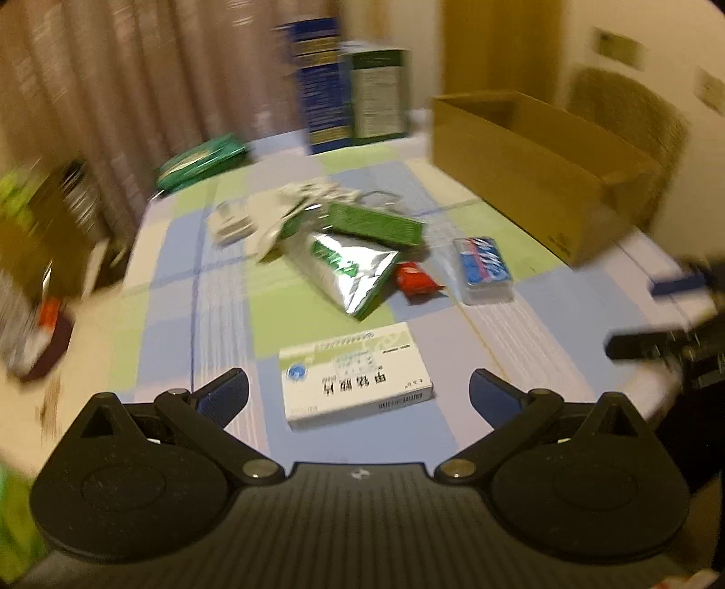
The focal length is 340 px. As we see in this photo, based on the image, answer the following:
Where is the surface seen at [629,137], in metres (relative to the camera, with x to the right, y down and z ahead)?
(0.689, -0.395, 0.588)

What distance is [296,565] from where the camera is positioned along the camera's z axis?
3.6 centimetres

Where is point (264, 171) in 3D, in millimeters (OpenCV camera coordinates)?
(-173, -211, 556)

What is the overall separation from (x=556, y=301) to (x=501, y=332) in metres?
0.082

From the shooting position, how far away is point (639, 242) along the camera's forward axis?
36.6 centimetres

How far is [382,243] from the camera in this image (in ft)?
1.115

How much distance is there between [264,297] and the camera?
1.105ft

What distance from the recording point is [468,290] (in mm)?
326

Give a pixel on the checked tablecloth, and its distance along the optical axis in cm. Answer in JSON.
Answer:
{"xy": [217, 290], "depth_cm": 35.0}

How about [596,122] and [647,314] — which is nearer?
[647,314]

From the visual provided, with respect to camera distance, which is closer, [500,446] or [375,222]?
[500,446]

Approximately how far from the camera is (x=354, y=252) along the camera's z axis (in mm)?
337

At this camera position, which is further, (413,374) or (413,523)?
(413,374)

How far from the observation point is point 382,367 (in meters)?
0.261

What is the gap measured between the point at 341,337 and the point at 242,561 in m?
0.252

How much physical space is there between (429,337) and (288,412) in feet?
0.447

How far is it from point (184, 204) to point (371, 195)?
0.323 m

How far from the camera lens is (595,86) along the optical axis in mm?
611
